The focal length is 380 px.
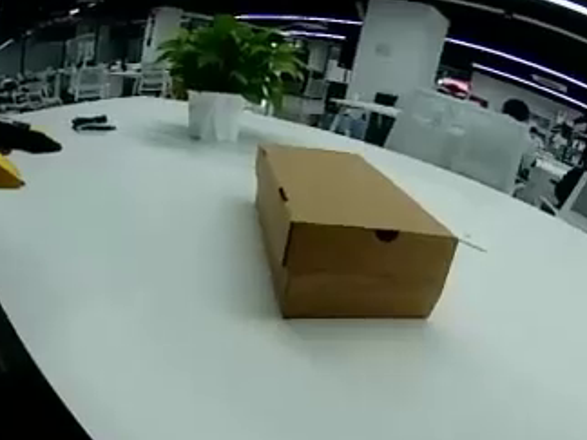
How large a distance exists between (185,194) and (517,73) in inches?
248.76

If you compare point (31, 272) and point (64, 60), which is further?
point (64, 60)

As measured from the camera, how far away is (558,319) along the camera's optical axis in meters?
0.405

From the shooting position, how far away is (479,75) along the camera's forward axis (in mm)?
5333

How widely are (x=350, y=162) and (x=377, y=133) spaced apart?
363.8 centimetres

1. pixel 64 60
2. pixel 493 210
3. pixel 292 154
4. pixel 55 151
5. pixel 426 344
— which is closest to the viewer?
pixel 426 344

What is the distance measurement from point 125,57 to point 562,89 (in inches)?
283.60

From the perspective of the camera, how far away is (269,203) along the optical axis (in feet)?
1.390

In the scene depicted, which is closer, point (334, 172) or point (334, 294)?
point (334, 294)

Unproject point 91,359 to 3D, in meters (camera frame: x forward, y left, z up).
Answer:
(0.247, 0.158, -0.098)

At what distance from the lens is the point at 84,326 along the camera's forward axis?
0.278m

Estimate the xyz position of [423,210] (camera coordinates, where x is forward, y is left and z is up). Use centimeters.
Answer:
(38.4, -13.5, 1.2)

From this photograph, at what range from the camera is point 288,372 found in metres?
0.271

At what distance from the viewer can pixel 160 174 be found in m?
0.655

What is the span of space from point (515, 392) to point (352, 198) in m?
0.243

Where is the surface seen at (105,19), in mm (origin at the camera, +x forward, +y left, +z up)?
(5301, 3226, 3578)

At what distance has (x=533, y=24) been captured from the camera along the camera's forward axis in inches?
158.97

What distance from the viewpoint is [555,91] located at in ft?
16.020

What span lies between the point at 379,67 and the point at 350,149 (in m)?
4.489

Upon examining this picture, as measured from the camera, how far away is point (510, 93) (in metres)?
5.242

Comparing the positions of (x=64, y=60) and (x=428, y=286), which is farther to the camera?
(x=64, y=60)

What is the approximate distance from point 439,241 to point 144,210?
0.383 meters

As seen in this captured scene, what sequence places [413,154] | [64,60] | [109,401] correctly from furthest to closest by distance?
[64,60], [413,154], [109,401]
